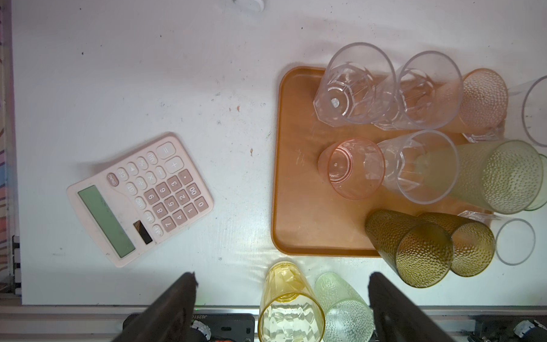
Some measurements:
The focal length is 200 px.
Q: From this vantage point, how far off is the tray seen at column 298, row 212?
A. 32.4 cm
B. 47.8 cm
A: A
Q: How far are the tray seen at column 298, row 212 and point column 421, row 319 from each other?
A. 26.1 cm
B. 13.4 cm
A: A
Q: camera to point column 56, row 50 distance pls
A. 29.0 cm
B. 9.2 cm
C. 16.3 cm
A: A
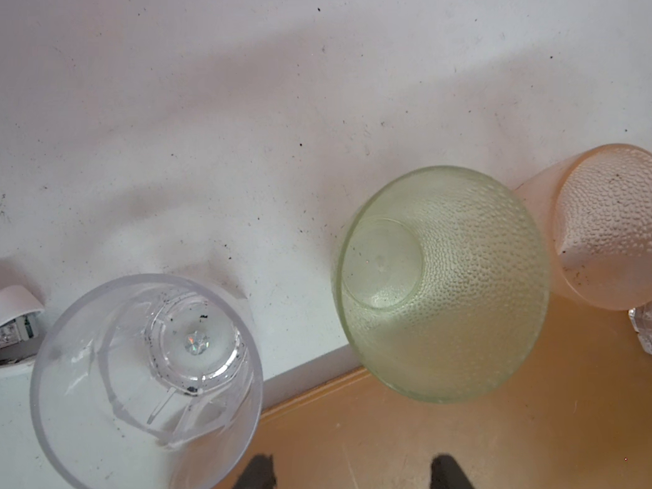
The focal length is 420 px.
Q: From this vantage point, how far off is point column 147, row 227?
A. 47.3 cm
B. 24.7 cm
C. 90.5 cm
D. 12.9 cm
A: B
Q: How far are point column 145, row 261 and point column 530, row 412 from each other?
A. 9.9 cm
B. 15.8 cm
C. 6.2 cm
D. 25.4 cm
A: D
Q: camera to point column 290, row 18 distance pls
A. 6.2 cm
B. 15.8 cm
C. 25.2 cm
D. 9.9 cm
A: C
